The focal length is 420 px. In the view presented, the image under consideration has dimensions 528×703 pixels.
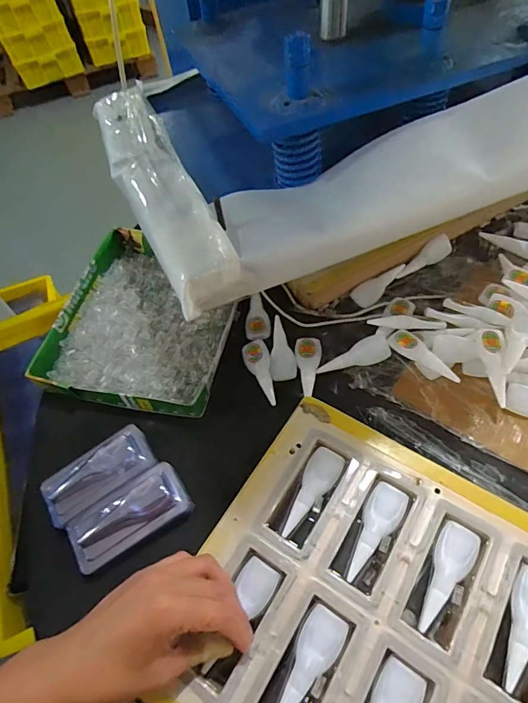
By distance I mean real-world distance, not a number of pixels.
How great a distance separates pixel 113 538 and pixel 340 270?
1.277ft

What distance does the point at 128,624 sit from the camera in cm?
26.5

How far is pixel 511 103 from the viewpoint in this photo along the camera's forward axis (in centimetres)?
39.3

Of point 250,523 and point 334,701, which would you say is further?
point 250,523

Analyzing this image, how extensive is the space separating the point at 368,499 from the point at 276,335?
0.710 ft

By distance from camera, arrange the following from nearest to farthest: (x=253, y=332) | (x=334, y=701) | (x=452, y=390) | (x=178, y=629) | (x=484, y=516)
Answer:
(x=178, y=629)
(x=334, y=701)
(x=484, y=516)
(x=452, y=390)
(x=253, y=332)

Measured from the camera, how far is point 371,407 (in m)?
0.458

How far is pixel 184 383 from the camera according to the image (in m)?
0.477

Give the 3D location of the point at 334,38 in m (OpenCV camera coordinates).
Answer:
(0.074, -0.328, 0.443)

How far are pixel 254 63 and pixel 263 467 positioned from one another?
0.390 metres

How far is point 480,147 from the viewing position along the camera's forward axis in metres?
0.404

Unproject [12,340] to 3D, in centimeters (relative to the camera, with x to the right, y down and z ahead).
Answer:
(-48.8, -2.1, 82.3)

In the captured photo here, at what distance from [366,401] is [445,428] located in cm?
8.3

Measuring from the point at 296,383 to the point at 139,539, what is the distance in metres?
0.221

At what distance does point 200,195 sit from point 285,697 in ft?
1.344

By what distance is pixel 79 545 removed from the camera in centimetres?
38.4

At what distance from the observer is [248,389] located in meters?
0.469

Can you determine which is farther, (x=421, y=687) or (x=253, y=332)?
(x=253, y=332)

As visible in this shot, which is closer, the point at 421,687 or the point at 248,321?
the point at 421,687

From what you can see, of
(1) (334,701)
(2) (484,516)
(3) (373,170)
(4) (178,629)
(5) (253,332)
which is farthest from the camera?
(5) (253,332)

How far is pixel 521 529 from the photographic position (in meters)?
0.349

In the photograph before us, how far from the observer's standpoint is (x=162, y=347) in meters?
0.505

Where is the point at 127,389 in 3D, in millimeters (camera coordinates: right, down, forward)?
(-153, 43, 474)
